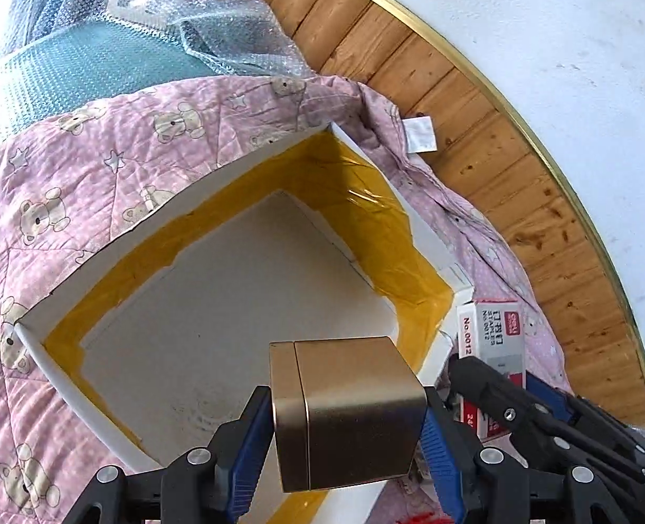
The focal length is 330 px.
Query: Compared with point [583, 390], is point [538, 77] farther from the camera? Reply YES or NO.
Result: NO.
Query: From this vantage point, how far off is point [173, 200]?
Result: From where the picture was taken, point [173, 200] is about 0.189 m away.
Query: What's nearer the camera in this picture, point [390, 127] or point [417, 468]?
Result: Looking at point [390, 127] and point [417, 468], the camera sits closer to point [417, 468].
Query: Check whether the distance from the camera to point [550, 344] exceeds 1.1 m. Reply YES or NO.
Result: NO.
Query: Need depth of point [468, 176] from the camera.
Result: The estimated depth of point [468, 176] from the camera is 0.516 m.
